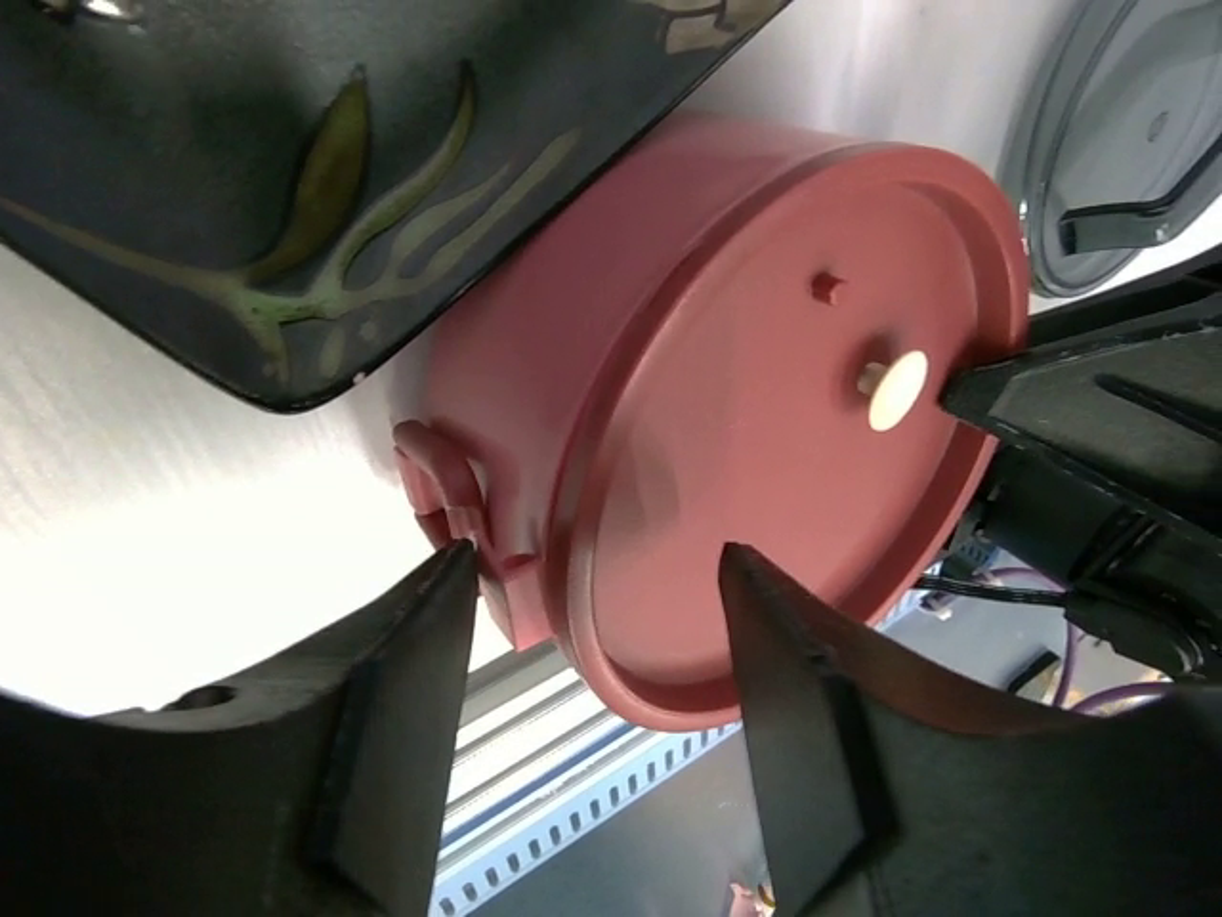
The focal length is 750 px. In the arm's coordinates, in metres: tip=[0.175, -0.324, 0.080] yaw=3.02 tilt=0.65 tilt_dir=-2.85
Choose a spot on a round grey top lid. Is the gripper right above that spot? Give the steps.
Round grey top lid: pixel (1114, 163)
Going straight down, the gripper lands at: (592, 550)
Error right in the picture ≈ 0.272 m
Error up in the picture ≈ 0.032 m
Picture right, in the arm's axes = (cos(yaw), sin(yaw)) = (cos(3.02), sin(3.02)) = (-0.993, 0.121)
Picture up, in the arm's axes = (-sin(yaw), cos(yaw)) = (-0.121, -0.993)
Move = error right × picture right + error up × picture up = 0.272 × (-0.993, 0.121) + 0.032 × (-0.121, -0.993) = (-0.274, 0.001) m
Goal = tip + move = (0.175, -0.324) + (-0.274, 0.001) = (-0.099, -0.323) m
Distance to move = √((-0.274)² + 0.001²) = 0.274 m
Lined up (within 0.02 m)? 0.274 ≥ 0.02, so no
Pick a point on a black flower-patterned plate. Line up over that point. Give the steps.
Black flower-patterned plate: pixel (273, 182)
Going straight down, the gripper lands at: (592, 550)
Error right in the picture ≈ -0.033 m
Error up in the picture ≈ 0.065 m
Picture right, in the arm's axes = (cos(yaw), sin(yaw)) = (cos(3.02), sin(3.02)) = (-0.993, 0.121)
Picture up, in the arm's axes = (-sin(yaw), cos(yaw)) = (-0.121, -0.993)
Move = error right × picture right + error up × picture up = -0.033 × (-0.993, 0.121) + 0.065 × (-0.121, -0.993) = (0.025, -0.069) m
Goal = tip + move = (0.175, -0.324) + (0.025, -0.069) = (0.200, -0.393) m
Distance to move = √(0.025² + (-0.069)²) = 0.073 m
Lined up already (within 0.02 m)? 0.073 ≥ 0.02, so no
